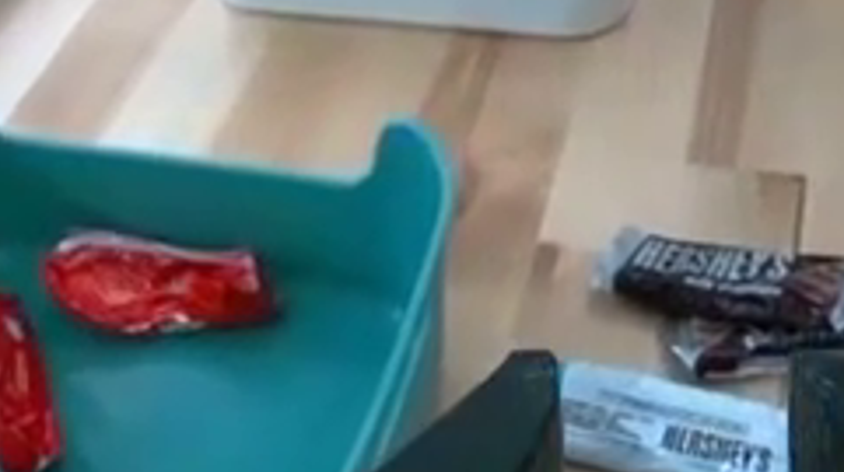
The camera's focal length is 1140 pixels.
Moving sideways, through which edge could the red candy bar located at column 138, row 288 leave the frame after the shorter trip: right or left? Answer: Left
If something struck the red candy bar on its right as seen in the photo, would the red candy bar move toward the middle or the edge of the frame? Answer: The edge
